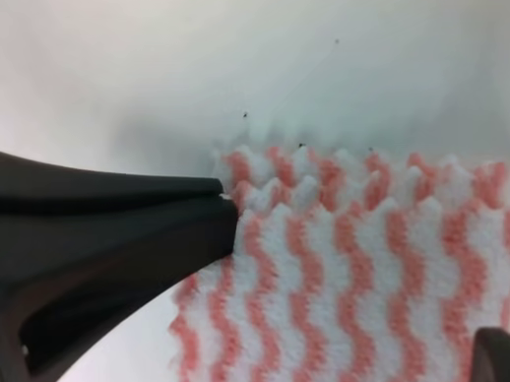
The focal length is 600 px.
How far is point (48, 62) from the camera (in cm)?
21.6
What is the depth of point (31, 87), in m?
0.220
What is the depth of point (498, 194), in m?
0.140
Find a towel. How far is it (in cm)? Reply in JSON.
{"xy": [364, 275], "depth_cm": 14.6}
